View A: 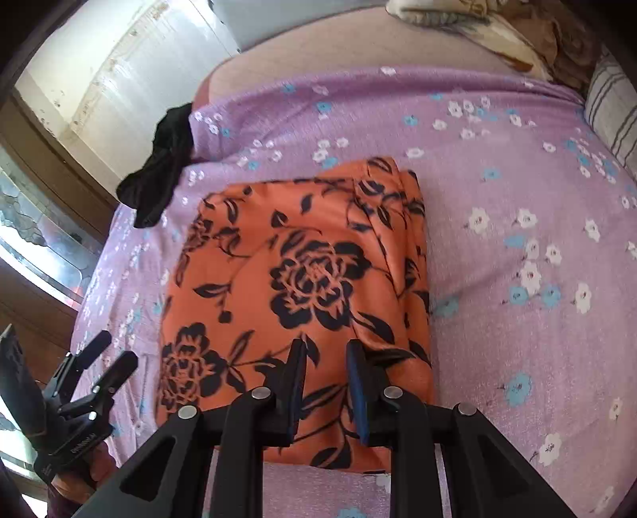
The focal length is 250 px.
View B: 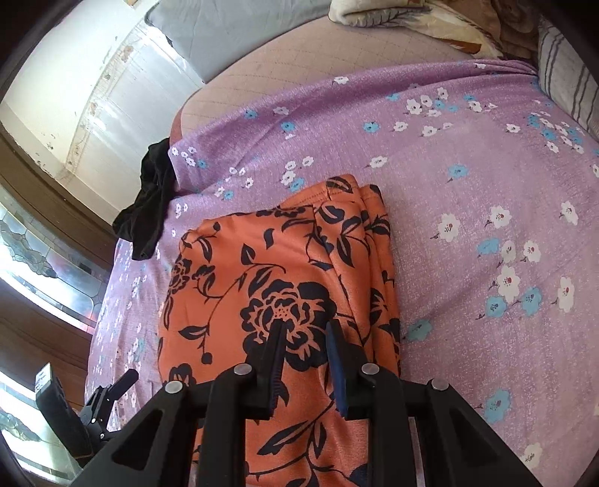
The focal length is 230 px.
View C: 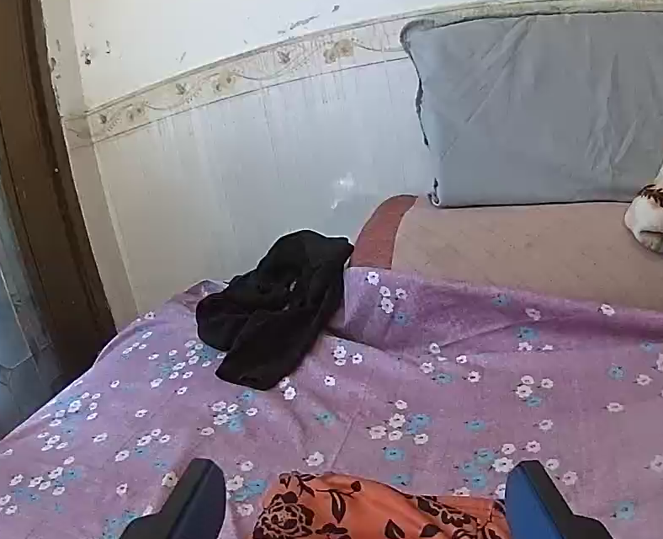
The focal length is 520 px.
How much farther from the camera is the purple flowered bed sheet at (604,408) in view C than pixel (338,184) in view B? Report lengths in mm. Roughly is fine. 382
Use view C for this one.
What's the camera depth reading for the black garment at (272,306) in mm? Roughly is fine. 930
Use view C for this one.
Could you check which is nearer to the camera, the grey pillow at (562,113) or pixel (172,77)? grey pillow at (562,113)
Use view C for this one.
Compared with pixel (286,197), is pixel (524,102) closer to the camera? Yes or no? yes
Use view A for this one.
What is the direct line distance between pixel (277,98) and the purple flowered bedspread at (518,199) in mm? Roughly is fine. 402
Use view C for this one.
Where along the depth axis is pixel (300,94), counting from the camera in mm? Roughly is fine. 1126
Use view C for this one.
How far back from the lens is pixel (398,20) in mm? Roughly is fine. 996
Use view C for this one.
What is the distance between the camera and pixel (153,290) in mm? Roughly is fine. 1492
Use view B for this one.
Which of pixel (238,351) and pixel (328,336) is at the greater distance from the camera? pixel (238,351)
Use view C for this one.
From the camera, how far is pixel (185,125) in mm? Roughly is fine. 1264
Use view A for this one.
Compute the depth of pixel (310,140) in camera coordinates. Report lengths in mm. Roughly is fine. 331
